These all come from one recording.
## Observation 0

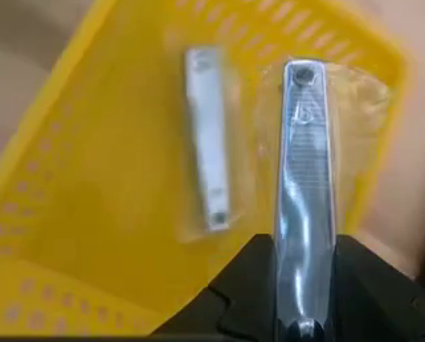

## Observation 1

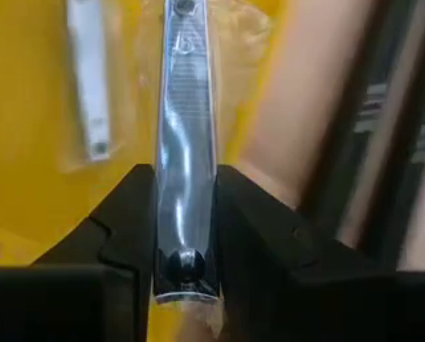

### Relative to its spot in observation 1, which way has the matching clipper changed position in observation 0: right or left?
right

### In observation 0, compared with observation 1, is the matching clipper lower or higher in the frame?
lower

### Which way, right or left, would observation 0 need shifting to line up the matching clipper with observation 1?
left

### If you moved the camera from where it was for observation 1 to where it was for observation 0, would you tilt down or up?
up

